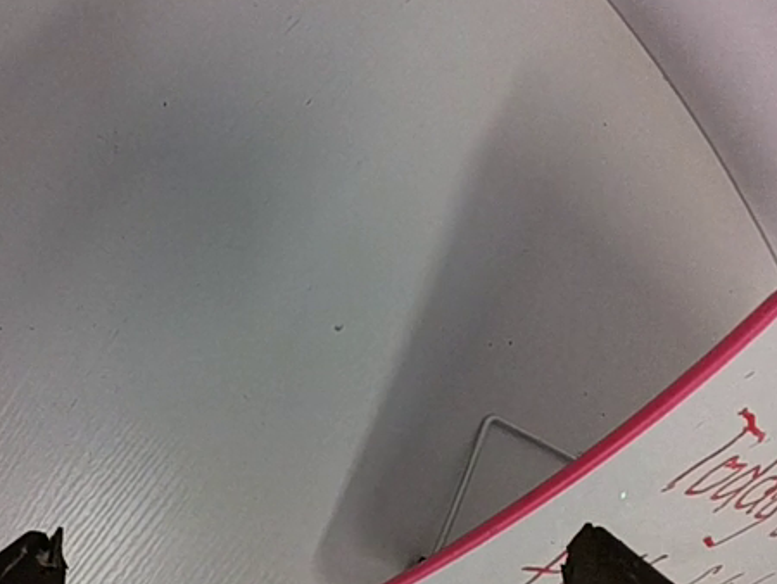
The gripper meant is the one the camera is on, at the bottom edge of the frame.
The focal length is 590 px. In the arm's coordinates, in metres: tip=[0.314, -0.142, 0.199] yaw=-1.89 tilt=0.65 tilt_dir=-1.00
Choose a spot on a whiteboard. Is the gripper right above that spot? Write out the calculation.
Whiteboard: pixel (743, 479)
Spot straight below the gripper: (139, 399)
Error right in the picture ≈ 0.225 m
Error up in the picture ≈ -0.035 m
Picture right, in the arm's axes = (cos(yaw), sin(yaw)) = (cos(-1.89), sin(-1.89)) = (-0.314, -0.949)
Picture up, in the arm's axes = (-sin(yaw), cos(yaw)) = (0.949, -0.314)
Move = error right × picture right + error up × picture up = 0.225 × (-0.314, -0.949) + (-0.035) × (0.949, -0.314) = (-0.104, -0.203) m
Target = tip + move = (0.314, -0.142) + (-0.104, -0.203) = (0.210, -0.345) m
Length of the move = √((-0.104)² + (-0.203)²) = 0.228 m
Lined up (within 0.02 m)? 0.228 ≥ 0.02, so no
